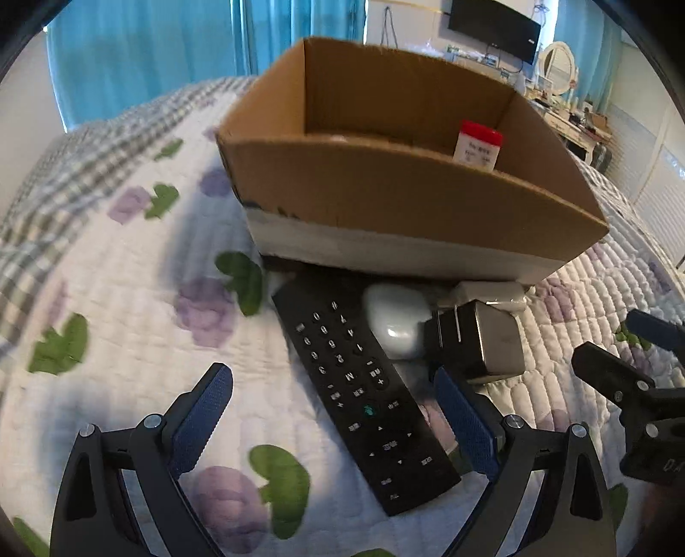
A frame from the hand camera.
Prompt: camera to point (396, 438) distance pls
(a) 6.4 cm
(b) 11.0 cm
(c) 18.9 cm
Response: (b) 11.0 cm

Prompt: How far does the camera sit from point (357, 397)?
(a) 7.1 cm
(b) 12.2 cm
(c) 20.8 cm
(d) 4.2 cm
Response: (b) 12.2 cm

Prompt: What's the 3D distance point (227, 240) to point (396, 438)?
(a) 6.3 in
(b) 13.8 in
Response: (a) 6.3 in

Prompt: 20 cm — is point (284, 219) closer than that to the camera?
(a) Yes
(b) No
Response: (a) Yes

